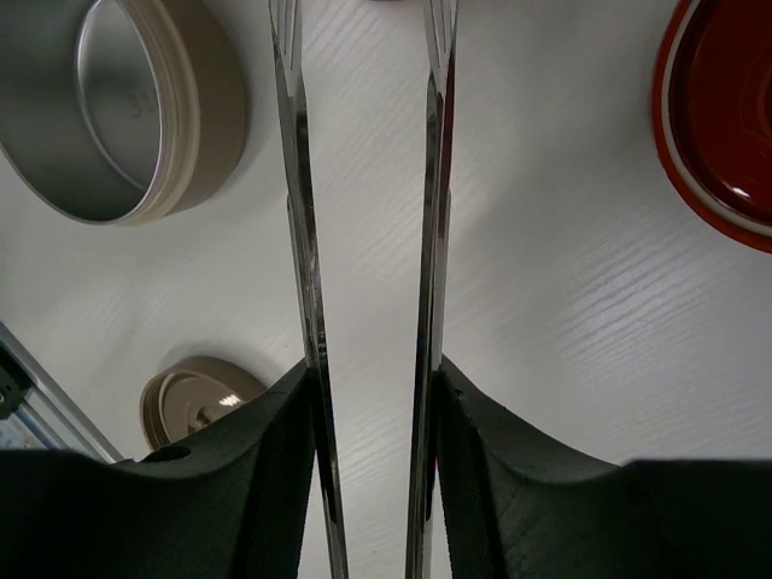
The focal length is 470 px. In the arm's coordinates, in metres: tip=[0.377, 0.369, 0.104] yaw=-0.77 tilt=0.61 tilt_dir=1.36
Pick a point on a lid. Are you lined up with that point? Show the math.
Lid: at (199, 391)
Where the gripper would land, going straight down: (437, 277)
Offset right in the picture: about -0.154 m
Offset up in the picture: about -0.097 m
Picture right, in the arm's axes = (cos(yaw), sin(yaw)) = (cos(-0.77), sin(-0.77)) = (0.718, -0.696)
Picture up, in the arm's axes = (-sin(yaw), cos(yaw)) = (0.696, 0.718)
Move = offset right * picture right + offset up * picture up = -0.154 * (0.718, -0.696) + (-0.097) * (0.696, 0.718) = (-0.178, 0.038) m
New position = tip + move = (0.377, 0.369) + (-0.178, 0.038) = (0.199, 0.407) m
Distance to move = sqrt((-0.178)^2 + 0.038^2) = 0.182 m
Lined up (within 0.02 m)? 0.182 >= 0.02, so no
